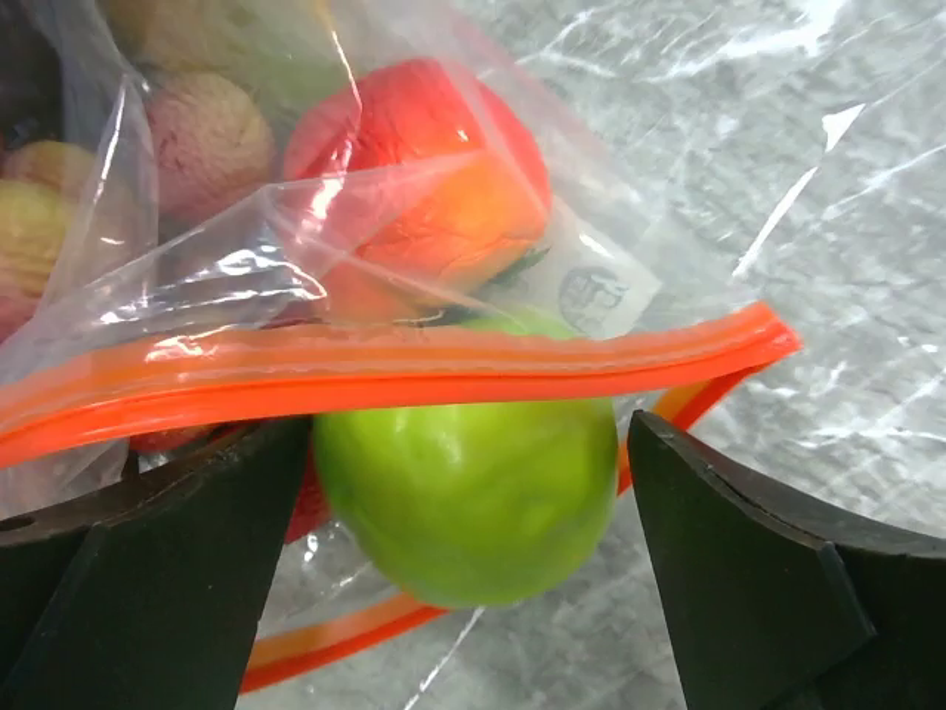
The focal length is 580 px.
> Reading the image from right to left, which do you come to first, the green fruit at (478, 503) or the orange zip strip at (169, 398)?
The green fruit.
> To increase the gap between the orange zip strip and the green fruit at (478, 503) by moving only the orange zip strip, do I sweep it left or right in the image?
Left.
